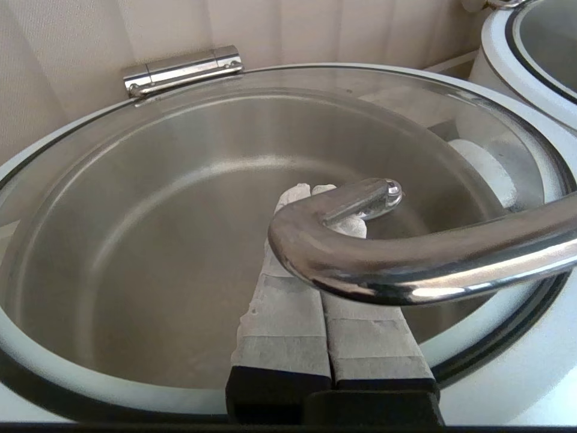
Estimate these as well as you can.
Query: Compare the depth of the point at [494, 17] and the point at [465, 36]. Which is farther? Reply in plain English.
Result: Of the point at [494, 17] and the point at [465, 36], the more remote from the camera is the point at [465, 36].
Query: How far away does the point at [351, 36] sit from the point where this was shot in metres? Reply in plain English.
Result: The depth of the point at [351, 36] is 0.456m.
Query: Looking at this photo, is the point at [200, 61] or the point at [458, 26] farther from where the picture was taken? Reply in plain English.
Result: Of the two, the point at [200, 61] and the point at [458, 26], the farther is the point at [458, 26].
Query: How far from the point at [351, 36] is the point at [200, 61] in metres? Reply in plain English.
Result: Measured in 3D, the distance from the point at [200, 61] to the point at [351, 36] is 0.186m.
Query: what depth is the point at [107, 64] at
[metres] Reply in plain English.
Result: The camera's distance to the point at [107, 64] comes out to 0.352m.
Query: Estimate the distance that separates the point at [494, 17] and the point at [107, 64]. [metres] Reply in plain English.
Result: Taking depth into account, the point at [494, 17] and the point at [107, 64] are 0.422m apart.
